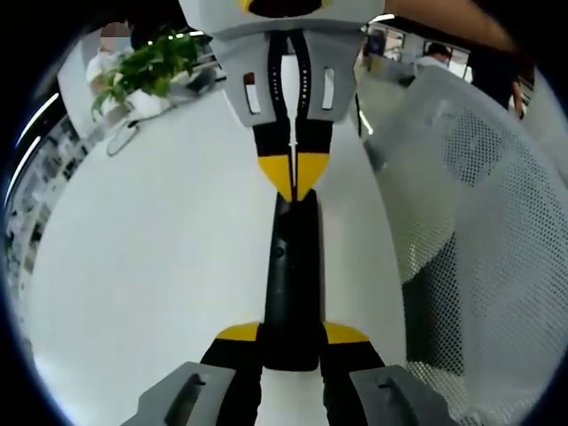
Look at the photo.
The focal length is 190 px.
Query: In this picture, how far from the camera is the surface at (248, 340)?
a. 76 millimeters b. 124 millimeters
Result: a. 76 millimeters
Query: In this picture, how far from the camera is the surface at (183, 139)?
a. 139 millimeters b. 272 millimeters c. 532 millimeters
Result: b. 272 millimeters
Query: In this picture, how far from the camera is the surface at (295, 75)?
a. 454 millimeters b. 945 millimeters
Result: a. 454 millimeters
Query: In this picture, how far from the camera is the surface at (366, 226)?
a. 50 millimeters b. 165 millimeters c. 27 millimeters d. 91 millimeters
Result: b. 165 millimeters
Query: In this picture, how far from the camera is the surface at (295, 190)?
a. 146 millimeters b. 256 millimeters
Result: a. 146 millimeters
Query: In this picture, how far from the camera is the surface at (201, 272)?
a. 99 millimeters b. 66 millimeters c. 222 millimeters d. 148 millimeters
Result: d. 148 millimeters
